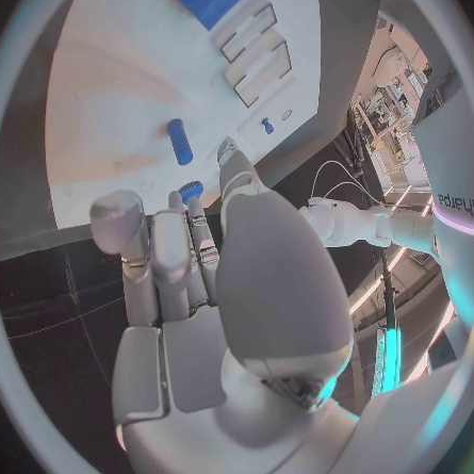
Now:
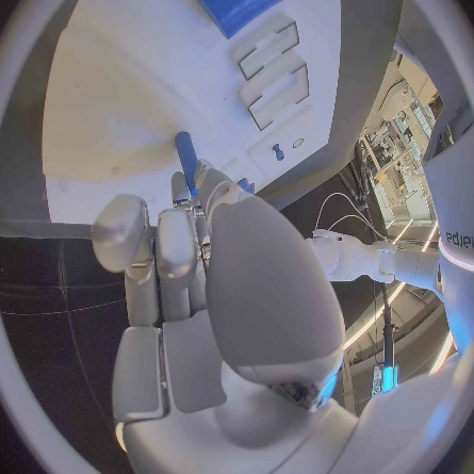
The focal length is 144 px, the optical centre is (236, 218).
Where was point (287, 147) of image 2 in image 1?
[275, 120]
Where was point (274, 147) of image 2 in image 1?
[263, 121]
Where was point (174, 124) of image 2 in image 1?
[166, 113]
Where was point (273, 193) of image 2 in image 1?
[267, 167]
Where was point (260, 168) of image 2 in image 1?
[252, 144]
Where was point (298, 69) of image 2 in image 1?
[278, 46]
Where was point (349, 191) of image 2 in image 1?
[344, 158]
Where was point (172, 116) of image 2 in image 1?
[163, 107]
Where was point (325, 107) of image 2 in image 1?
[310, 77]
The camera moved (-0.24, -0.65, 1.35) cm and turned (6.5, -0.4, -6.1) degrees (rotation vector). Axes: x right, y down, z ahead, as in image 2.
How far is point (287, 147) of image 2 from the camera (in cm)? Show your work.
Same point in image 1: (275, 120)
Lens distortion: too large to triangulate
Estimated depth ≈ 23.4 cm
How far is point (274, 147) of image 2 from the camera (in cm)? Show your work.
Same point in image 1: (263, 121)
Lens distortion: too large to triangulate
Estimated depth ≈ 21.5 cm
